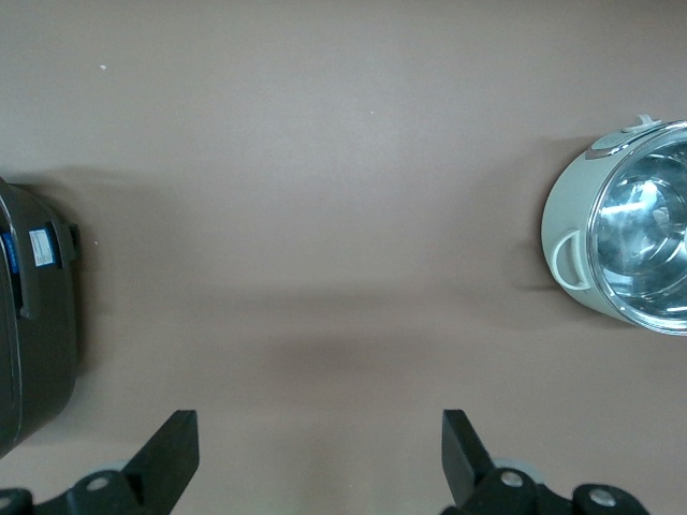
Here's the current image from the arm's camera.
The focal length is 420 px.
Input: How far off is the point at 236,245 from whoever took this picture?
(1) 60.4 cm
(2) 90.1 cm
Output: (1) 60.4 cm
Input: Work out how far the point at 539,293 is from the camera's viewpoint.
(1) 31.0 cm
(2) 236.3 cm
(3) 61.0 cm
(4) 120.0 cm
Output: (3) 61.0 cm
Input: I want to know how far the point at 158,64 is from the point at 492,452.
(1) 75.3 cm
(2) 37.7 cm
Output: (1) 75.3 cm
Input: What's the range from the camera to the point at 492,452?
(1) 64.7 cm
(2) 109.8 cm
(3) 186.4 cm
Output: (1) 64.7 cm
